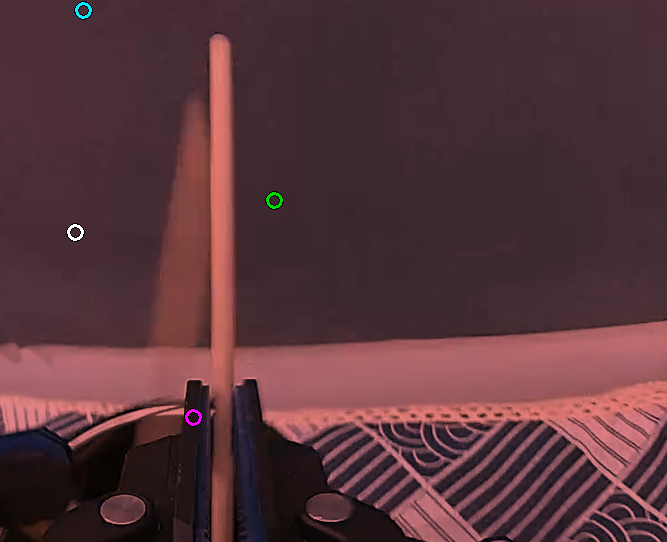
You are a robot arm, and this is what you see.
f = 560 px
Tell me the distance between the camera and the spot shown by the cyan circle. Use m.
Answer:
0.224 m.
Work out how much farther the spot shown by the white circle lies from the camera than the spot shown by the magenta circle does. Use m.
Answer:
0.233 m.
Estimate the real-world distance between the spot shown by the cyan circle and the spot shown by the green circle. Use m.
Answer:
0.136 m.
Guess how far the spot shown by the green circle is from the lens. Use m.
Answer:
0.290 m.
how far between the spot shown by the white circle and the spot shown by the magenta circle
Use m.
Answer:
0.276 m.
